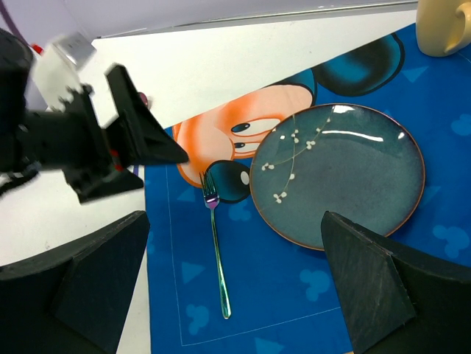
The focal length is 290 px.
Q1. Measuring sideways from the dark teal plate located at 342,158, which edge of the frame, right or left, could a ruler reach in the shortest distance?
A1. Right.

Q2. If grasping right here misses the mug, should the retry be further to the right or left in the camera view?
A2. Right.

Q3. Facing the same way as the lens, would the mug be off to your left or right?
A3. Right.

